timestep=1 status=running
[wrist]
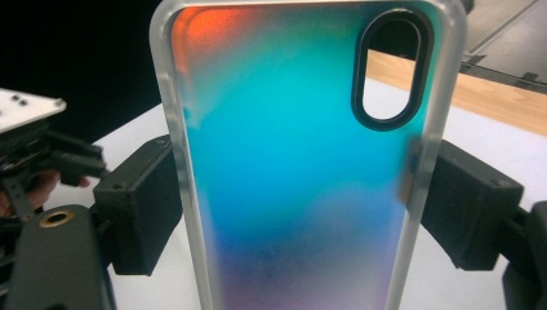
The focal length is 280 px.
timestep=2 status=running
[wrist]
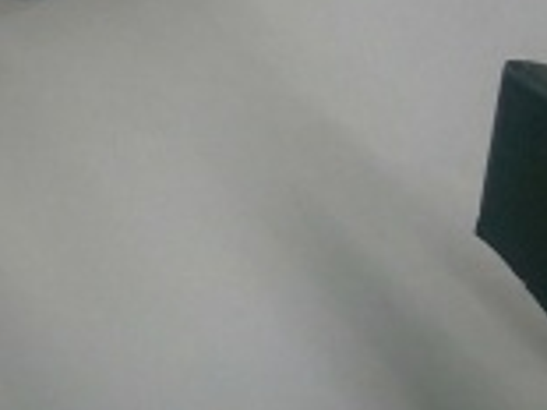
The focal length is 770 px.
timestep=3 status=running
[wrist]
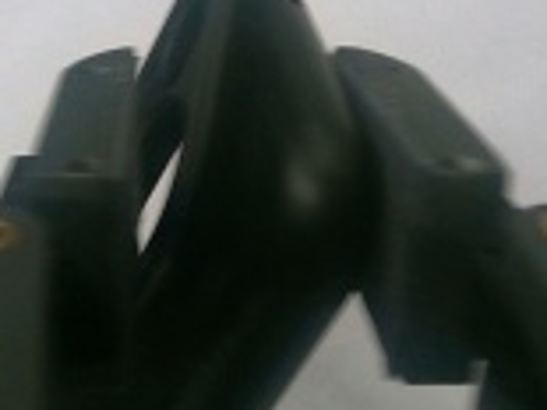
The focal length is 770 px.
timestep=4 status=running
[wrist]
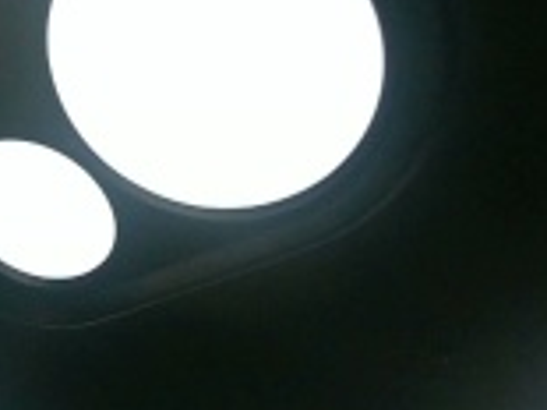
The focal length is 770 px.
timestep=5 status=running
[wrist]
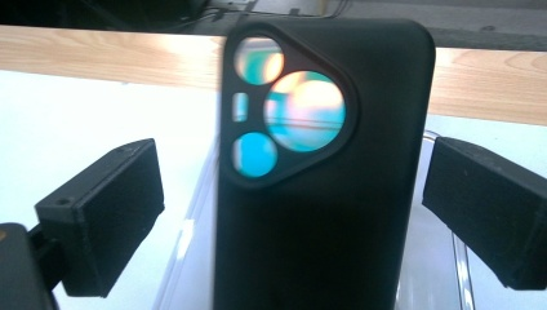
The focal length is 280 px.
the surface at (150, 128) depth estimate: 0.24 meters
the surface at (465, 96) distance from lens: 0.24 meters
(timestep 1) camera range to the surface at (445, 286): 0.22 meters
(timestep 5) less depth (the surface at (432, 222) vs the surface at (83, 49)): the surface at (432, 222)
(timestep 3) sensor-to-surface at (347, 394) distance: 0.23 meters
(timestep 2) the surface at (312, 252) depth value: 0.16 meters
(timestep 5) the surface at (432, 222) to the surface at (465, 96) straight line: 0.13 meters
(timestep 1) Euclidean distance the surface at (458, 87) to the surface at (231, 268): 0.45 meters
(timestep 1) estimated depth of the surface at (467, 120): 0.34 meters
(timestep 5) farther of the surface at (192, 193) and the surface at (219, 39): the surface at (219, 39)
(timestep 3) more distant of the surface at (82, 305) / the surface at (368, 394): the surface at (368, 394)
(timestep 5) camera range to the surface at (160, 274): 0.17 meters
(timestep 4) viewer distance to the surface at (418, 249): 0.08 meters
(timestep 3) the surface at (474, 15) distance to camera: 0.26 meters
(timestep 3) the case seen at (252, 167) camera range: 0.09 meters
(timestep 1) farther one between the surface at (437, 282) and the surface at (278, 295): the surface at (437, 282)
